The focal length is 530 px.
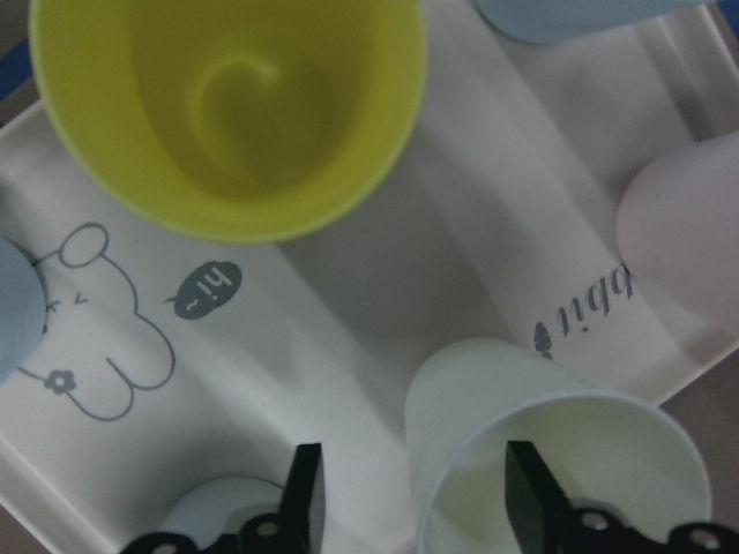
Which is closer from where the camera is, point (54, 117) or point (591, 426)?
point (54, 117)

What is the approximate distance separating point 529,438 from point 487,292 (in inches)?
2.33

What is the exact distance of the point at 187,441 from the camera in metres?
0.202

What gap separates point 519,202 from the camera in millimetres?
200

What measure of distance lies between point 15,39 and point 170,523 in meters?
0.171

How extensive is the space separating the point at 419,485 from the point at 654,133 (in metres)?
0.156

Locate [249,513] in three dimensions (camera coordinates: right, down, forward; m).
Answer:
(-0.043, 0.083, 0.186)

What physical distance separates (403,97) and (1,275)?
0.132m

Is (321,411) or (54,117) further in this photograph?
(321,411)

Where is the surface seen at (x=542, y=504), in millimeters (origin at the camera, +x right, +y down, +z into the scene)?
(39, 53, 124)

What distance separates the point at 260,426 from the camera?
0.205 meters

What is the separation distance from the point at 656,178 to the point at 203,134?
0.516 ft

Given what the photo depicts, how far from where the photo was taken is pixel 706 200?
15.5cm

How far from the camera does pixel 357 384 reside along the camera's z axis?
0.207 meters

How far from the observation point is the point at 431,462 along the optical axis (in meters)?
0.153

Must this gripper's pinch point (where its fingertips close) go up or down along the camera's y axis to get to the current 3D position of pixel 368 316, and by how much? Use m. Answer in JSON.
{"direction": "up", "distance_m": 0.043}

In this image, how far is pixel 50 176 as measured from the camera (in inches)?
7.02

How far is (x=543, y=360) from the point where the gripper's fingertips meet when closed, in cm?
5.9

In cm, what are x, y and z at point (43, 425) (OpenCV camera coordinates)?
(-12.1, 5.5, 19.5)

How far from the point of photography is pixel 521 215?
20.1 cm

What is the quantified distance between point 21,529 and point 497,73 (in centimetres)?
24.4

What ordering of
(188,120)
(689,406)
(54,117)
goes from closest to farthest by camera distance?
(54,117) < (188,120) < (689,406)

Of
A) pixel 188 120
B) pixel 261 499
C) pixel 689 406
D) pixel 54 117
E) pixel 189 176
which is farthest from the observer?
pixel 689 406

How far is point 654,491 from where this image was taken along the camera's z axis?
0.559 ft

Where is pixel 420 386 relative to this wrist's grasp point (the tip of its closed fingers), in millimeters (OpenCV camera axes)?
(5, -18, 37)

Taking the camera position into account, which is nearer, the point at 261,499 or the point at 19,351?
the point at 19,351

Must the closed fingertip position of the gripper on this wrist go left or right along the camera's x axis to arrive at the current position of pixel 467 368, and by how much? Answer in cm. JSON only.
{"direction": "right", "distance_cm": 2.0}
